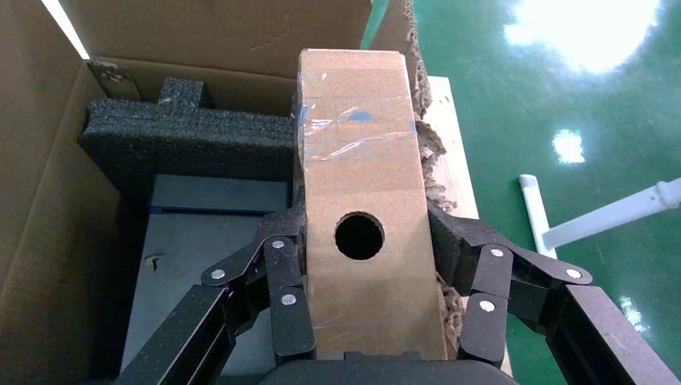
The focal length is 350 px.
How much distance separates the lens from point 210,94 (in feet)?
1.359

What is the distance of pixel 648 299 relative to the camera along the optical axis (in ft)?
5.022

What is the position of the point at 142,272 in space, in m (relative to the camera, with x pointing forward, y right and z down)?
(0.380, -0.219, 0.083)

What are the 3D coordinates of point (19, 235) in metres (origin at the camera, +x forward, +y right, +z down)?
(0.270, -0.252, 0.030)

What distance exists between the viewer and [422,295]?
0.134 meters

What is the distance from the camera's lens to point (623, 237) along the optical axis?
5.274 ft

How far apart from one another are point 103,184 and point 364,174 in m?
0.377

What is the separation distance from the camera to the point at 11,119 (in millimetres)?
262

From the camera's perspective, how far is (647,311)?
4.955ft

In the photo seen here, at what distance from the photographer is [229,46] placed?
36.5 centimetres

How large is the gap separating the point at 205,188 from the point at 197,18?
0.596 ft

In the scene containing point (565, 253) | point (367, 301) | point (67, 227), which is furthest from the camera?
point (565, 253)

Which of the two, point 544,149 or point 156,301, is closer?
point 156,301

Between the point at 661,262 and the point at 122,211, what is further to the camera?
the point at 661,262

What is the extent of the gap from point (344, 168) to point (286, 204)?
295mm

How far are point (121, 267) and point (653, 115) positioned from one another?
273.5 centimetres

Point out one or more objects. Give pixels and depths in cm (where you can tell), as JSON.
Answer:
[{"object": "box", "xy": [360, 208], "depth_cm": 14.0}, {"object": "grey-blue panel", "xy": [204, 265]}]

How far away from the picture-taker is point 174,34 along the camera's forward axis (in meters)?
0.347
